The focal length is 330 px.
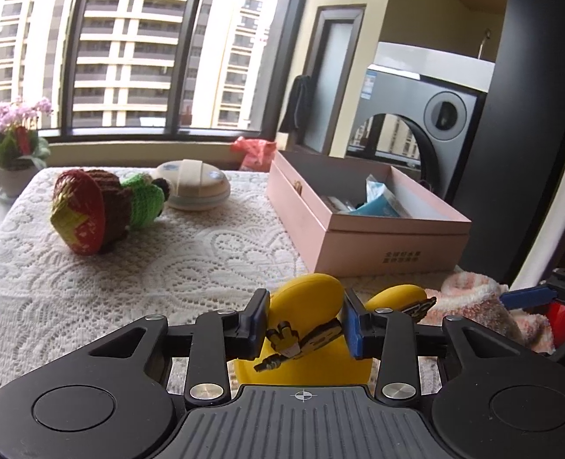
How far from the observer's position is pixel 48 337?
0.177 meters

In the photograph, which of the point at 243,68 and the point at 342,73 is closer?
the point at 342,73

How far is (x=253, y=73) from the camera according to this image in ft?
6.576

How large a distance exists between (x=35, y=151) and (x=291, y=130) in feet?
4.984

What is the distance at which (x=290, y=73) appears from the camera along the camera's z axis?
198.6cm

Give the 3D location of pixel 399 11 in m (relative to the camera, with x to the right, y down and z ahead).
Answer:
(0.567, -1.075, 1.270)

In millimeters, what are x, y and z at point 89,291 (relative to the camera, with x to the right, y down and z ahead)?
(-156, 51, 227)

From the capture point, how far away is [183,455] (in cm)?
4.2

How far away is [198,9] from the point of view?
1555 mm

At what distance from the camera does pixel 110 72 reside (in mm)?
1551

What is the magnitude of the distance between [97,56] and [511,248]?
2.184m

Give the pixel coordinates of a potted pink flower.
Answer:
(18,144)

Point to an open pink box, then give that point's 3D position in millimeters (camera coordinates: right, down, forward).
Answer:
(371, 231), at (84, 2, 299)

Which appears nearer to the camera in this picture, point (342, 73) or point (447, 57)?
point (447, 57)

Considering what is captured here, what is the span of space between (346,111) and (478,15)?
1092 millimetres

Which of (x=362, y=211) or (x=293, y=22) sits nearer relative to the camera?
(x=362, y=211)

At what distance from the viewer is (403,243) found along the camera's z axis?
0.319 m

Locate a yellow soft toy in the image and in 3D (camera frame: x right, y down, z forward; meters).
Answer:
(310, 301), at (0.010, 0.027, 0.118)

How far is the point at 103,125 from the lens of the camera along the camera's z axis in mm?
1699

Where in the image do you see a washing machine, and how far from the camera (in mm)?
(432, 118), 1085 mm

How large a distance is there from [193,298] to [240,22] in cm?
204.4
